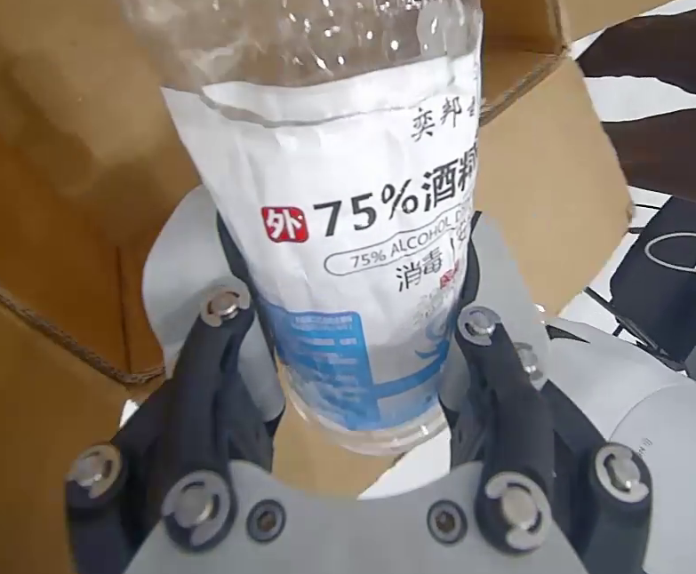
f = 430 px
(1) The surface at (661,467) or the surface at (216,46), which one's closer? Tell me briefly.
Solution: The surface at (216,46) is the nearer one.
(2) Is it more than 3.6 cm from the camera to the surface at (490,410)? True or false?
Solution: true
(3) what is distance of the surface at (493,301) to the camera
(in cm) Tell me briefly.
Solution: It's about 10.2 cm away.
